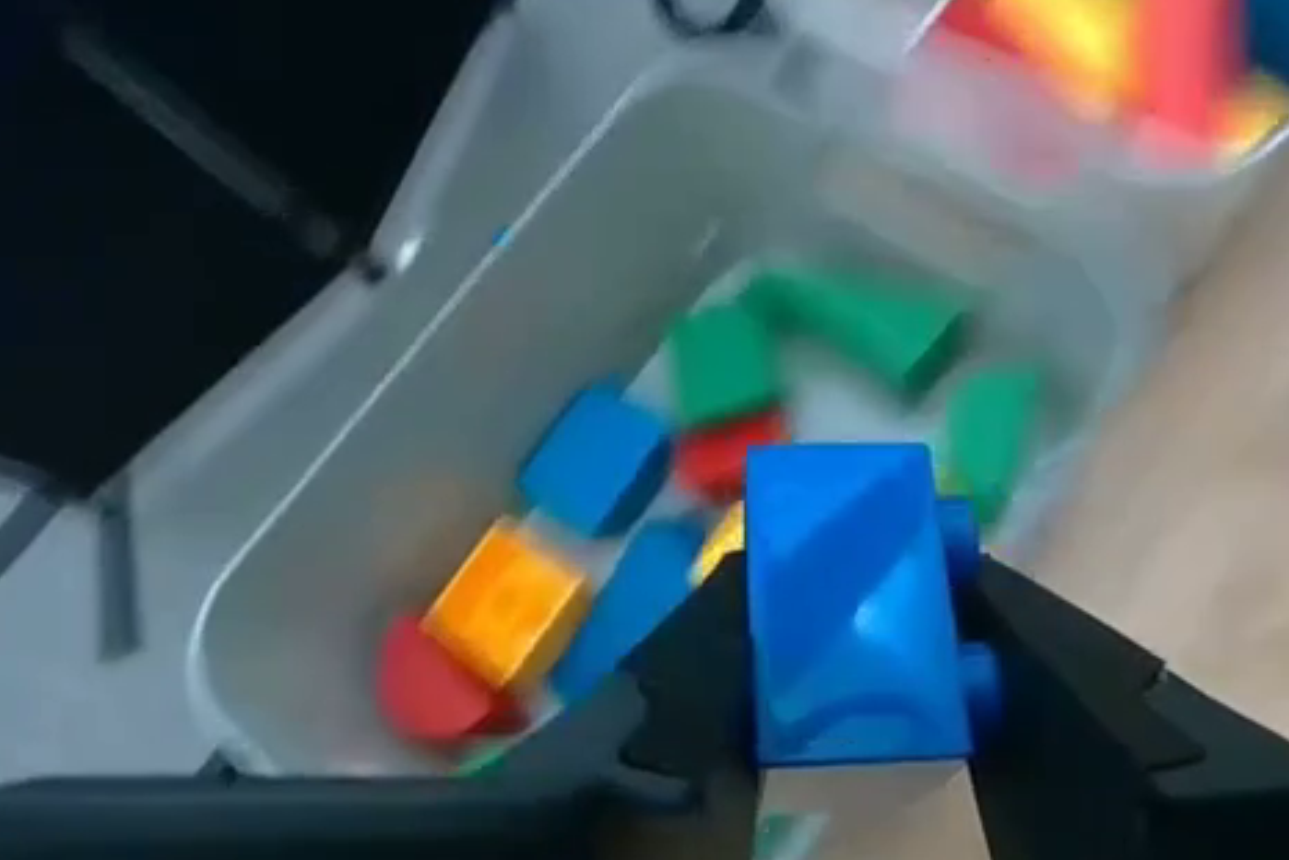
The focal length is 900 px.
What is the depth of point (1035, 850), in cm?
7.9
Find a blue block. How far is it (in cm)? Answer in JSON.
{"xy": [847, 604], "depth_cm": 8.3}
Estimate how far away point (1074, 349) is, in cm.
22.1
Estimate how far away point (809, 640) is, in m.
0.081
